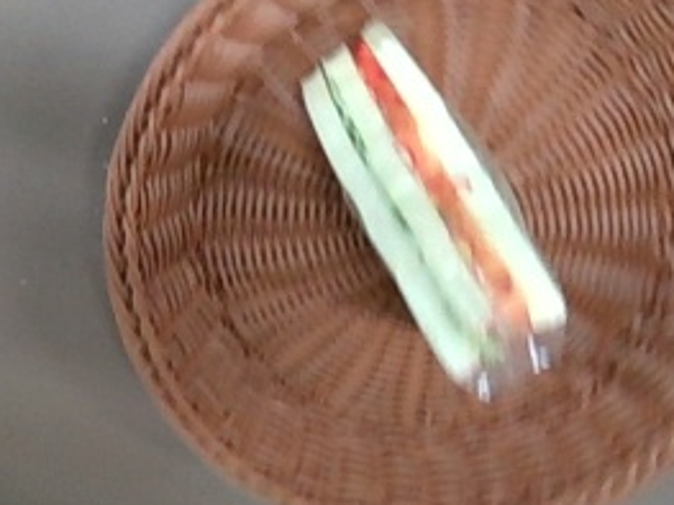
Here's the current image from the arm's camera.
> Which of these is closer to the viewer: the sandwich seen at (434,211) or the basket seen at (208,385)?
the sandwich
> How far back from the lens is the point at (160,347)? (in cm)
approx. 44.5 centimeters
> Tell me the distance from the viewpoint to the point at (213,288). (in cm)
approx. 47.8 centimeters
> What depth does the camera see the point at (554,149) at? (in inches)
approx. 18.4 inches
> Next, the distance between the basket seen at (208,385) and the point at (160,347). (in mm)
approx. 35 millimeters
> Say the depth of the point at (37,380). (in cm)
approx. 49.9 centimeters
